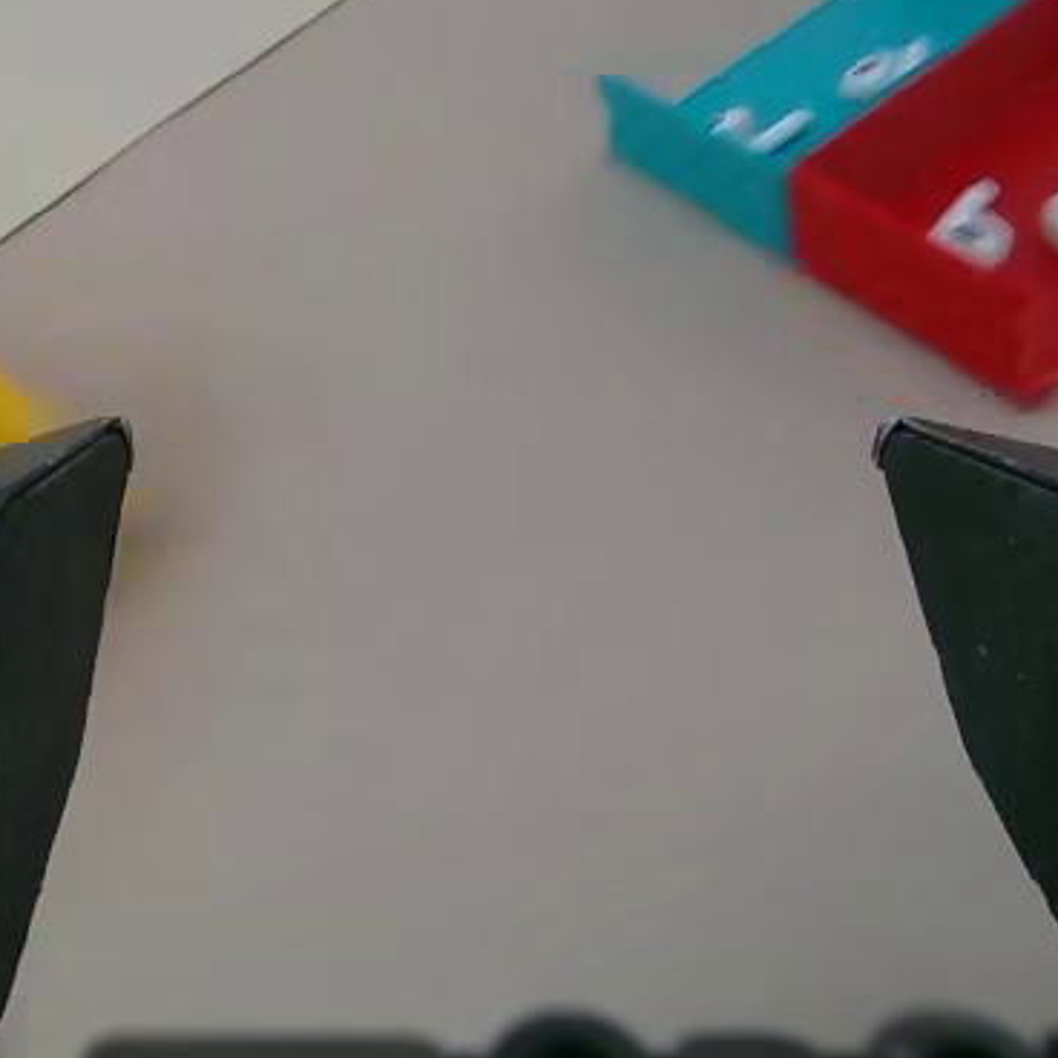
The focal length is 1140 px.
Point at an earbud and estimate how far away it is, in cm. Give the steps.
Location: (967, 231)
Endpoints: (952, 203), (1007, 250)
Span in the image = sqrt((1007 - 952)**2 + (250 - 203)**2) = 72 px
Real span ~ 1.8 cm
Distance = focal length * real span / span in the image = 1140 * 1.8 / 72 = 28.5 cm
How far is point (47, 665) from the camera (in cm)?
8.1
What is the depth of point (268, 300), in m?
0.346
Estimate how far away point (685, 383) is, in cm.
28.1
